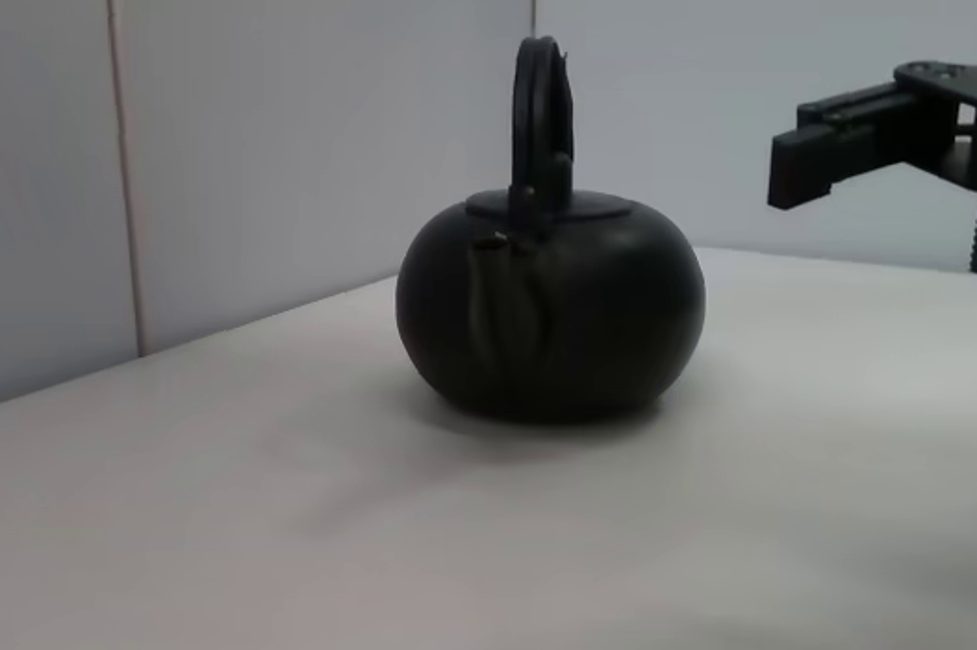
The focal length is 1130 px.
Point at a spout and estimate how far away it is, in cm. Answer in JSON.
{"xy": [507, 315], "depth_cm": 42.7}
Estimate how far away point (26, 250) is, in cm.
51.7
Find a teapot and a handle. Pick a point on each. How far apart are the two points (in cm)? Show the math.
Teapot: at (551, 300), depth ≈ 44.0 cm
Handle: at (544, 106), depth ≈ 45.7 cm
Offset across the image ≈ 8.0 cm
Depth offset = 45.7 − 44.0 = 1.7 cm
Total distance = √(offset across the image² + depth offset²) = √(8.0² + 1.7²) = 8.2 cm
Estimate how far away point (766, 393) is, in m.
0.520
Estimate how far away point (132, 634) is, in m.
0.320
